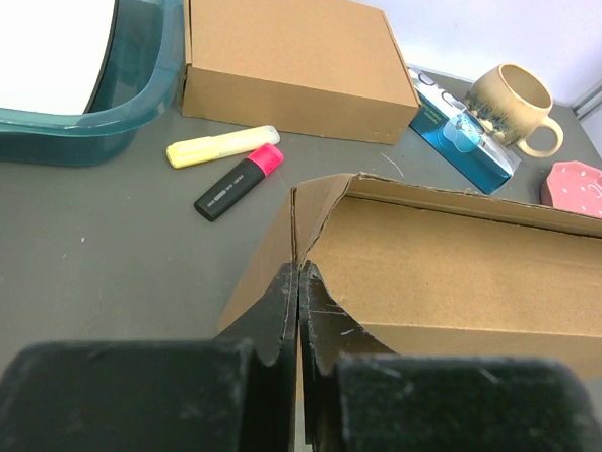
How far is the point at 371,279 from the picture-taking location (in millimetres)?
167

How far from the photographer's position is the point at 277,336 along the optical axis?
8.2 centimetres

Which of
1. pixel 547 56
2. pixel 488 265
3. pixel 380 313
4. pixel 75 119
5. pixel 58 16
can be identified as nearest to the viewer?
pixel 380 313

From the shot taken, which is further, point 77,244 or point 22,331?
point 77,244

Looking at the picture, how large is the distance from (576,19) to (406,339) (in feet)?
2.253

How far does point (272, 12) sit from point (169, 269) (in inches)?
12.12

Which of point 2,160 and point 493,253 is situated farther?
point 2,160

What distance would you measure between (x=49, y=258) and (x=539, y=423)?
13.16 inches

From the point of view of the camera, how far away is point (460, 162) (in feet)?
1.667

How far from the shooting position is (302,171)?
0.422m

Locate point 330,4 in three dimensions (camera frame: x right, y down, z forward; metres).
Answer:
(0.037, -0.276, 0.489)

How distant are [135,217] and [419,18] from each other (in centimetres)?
49.2

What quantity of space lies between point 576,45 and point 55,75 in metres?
0.753

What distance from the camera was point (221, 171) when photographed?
1.264 feet

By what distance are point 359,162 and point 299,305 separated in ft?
1.229

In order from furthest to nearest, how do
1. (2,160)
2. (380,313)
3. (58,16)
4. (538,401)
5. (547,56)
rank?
(547,56), (58,16), (2,160), (380,313), (538,401)

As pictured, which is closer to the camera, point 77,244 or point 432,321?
point 432,321

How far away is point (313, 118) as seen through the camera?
0.432 meters

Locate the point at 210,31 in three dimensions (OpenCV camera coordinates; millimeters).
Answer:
(-90, -192, 388)

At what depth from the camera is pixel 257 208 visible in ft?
1.245

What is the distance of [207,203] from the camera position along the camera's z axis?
1.144 ft

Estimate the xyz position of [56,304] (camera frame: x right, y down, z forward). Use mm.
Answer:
(-175, 56, 279)

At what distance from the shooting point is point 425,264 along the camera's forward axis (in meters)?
0.180
